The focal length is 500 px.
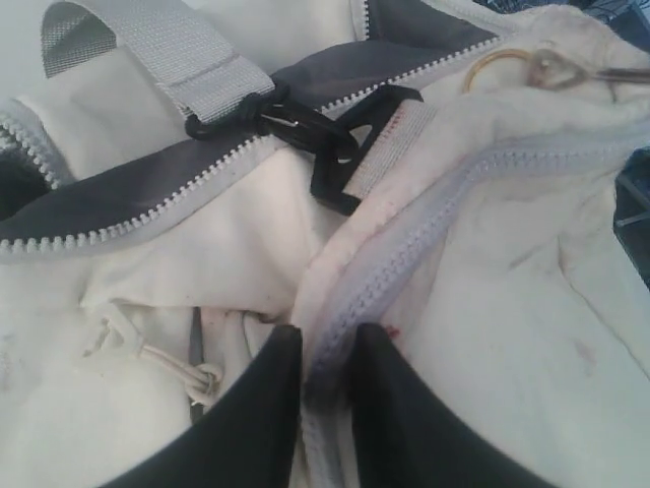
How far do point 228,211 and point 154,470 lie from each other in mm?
104

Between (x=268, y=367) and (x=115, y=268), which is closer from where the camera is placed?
(x=268, y=367)

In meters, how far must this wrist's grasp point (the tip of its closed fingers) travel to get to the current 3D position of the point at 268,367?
0.031

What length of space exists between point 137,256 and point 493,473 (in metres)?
0.122

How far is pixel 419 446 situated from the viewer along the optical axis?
7.0cm

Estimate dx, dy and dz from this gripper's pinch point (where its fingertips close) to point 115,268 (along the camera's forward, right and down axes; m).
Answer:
(0.035, -0.066, -0.017)

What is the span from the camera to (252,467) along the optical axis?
64 mm

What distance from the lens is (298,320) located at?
0.112m

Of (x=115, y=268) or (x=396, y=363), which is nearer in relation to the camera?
(x=396, y=363)

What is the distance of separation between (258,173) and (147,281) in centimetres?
4.8

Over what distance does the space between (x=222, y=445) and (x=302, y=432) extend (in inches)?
1.69

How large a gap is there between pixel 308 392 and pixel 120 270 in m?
0.079

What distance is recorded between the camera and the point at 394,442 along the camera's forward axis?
0.072 metres

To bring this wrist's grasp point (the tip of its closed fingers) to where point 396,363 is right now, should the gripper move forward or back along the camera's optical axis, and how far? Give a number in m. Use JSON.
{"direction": "back", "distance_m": 0.024}

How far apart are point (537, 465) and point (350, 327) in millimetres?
77

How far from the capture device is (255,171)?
0.164m

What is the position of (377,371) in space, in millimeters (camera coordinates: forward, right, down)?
(93, 10, 28)

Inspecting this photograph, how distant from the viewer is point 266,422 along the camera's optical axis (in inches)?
2.98

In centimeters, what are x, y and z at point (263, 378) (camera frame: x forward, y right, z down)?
(8.8, -1.1, 2.8)

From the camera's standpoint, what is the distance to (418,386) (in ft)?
0.288

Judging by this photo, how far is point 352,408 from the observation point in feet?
0.371

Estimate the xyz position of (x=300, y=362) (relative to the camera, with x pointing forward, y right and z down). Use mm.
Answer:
(99, -5, 28)

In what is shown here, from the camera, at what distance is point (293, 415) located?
0.092 meters
